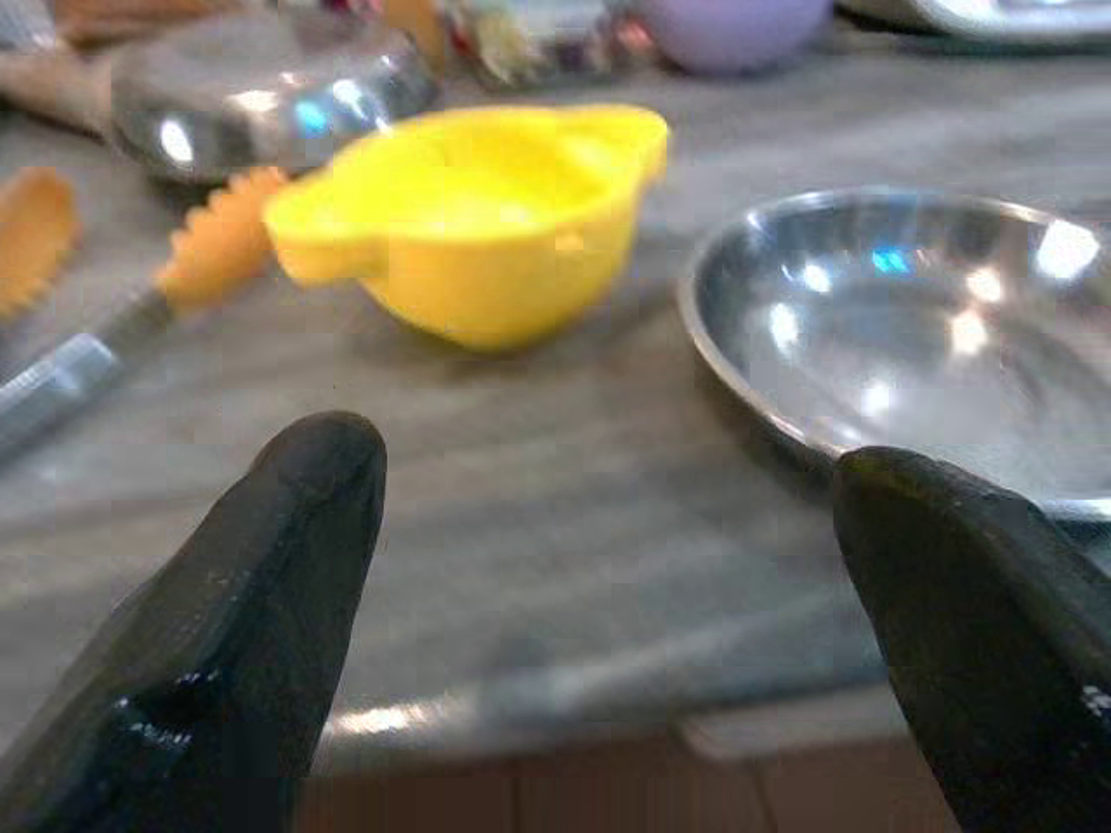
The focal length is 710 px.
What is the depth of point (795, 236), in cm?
24.7
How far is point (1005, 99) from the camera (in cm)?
39.0
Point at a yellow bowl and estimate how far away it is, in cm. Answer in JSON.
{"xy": [478, 207], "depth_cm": 27.7}
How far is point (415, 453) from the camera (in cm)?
20.8
